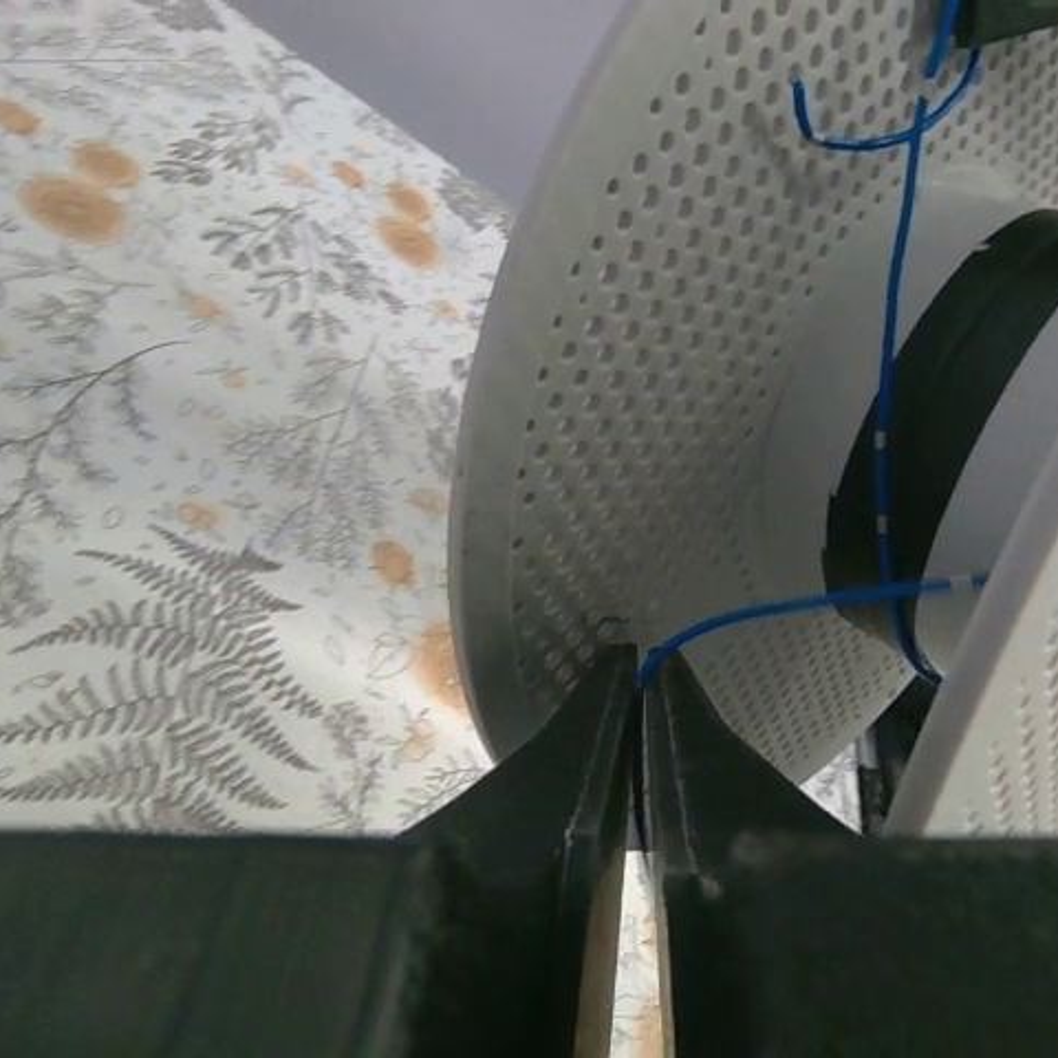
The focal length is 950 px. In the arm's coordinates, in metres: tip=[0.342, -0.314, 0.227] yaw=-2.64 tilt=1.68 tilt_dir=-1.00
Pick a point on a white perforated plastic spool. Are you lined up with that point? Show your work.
White perforated plastic spool: pixel (664, 331)
Going straight down, the gripper lands at: (220, 1055)
Error right in the image ≈ -0.025 m, ignoring height (the point only appears right of the landing spot because of the viewpoint)
Error up in the image ≈ 0.017 m
Image right, in the arm's axes = (cos(yaw), sin(yaw)) = (cos(-2.64), sin(-2.64)) = (-0.877, -0.481)
Image up, in the arm's axes = (-sin(yaw), cos(yaw)) = (0.481, -0.877)
Move = error right × image right + error up × image up = -0.025 × (-0.877, -0.481) + 0.017 × (0.481, -0.877) = (0.030, -0.003) m
Target = tip + move = (0.342, -0.314) + (0.030, -0.003) = (0.372, -0.317) m
Distance to move = √(0.030² + (-0.003)²) = 0.030 m
Lined up (within 0.02 m)? 0.030 ≥ 0.02, so no
